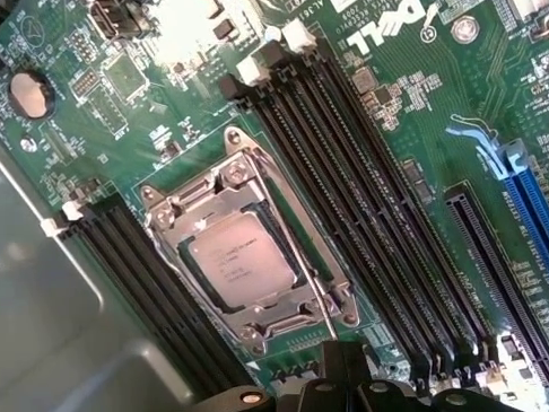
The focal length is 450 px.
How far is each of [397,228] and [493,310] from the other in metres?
0.052

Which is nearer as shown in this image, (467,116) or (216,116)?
(467,116)

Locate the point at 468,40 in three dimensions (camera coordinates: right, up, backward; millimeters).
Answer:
(62, 53, -140)

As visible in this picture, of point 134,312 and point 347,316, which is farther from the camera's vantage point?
point 134,312

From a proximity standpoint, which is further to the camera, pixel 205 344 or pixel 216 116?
pixel 205 344

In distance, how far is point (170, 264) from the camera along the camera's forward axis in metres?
0.219

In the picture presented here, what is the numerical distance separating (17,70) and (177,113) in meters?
0.085

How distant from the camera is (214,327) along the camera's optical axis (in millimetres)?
232

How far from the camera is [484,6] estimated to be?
13.5cm

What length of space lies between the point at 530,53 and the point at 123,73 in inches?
6.07

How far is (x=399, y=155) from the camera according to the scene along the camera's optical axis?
162mm

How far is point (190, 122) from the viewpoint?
0.190 m

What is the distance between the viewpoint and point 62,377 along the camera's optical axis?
0.693 ft

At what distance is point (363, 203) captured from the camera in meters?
0.174

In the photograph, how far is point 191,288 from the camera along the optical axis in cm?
22.1

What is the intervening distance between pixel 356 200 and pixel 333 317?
0.059m

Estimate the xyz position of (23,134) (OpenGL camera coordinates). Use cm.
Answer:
(-12.4, 3.5, -22.9)

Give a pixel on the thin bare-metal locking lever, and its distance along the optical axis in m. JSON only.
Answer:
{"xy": [324, 313], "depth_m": 0.194}

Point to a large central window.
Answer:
[242, 259]

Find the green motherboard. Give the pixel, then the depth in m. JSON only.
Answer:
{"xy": [157, 101], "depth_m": 0.192}
